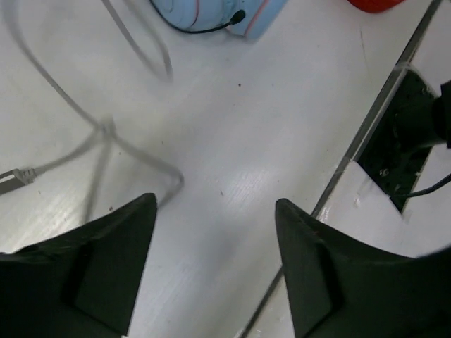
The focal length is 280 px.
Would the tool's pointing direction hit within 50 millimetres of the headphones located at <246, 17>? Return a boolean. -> true
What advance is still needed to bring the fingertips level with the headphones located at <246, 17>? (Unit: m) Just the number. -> 0.201
